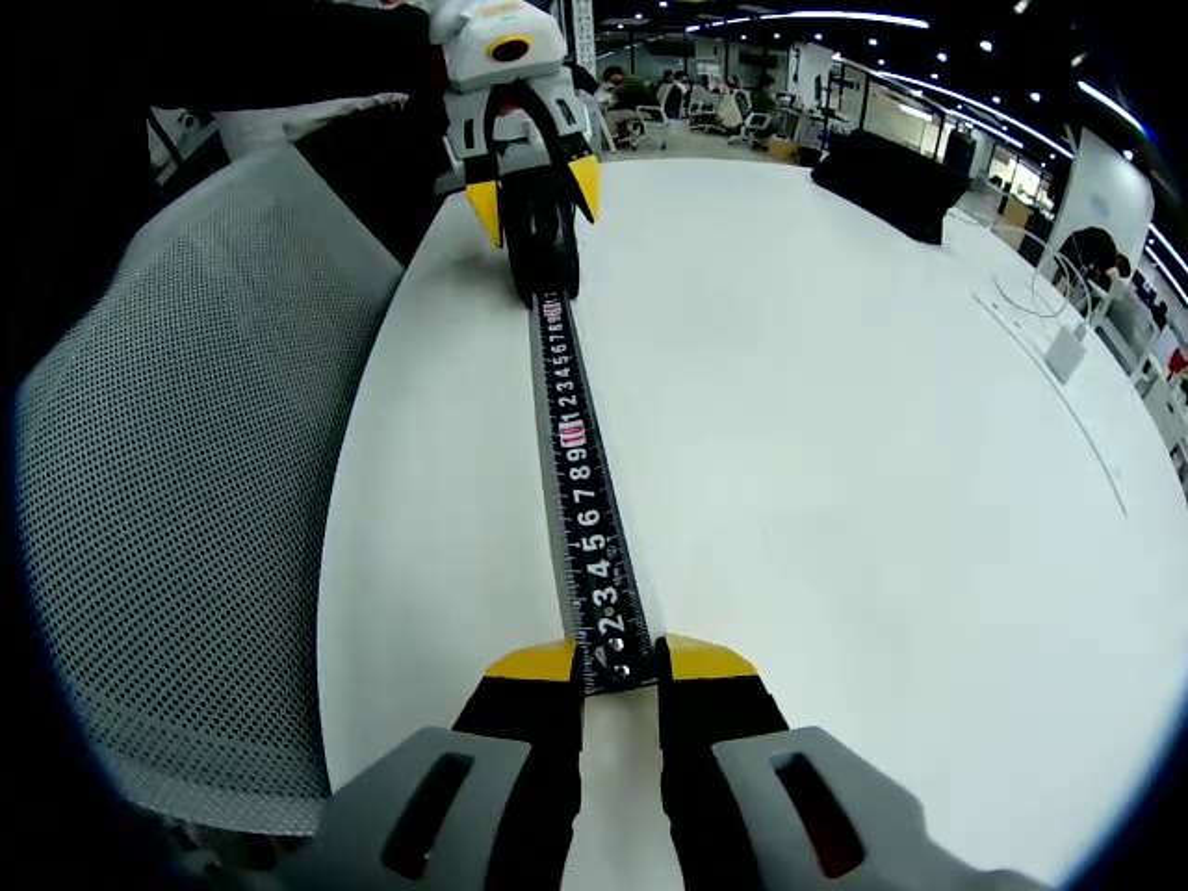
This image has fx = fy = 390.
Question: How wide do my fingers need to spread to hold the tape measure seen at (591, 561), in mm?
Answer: 27 millimetres.

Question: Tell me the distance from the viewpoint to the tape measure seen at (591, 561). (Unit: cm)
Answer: 13.6 centimetres.

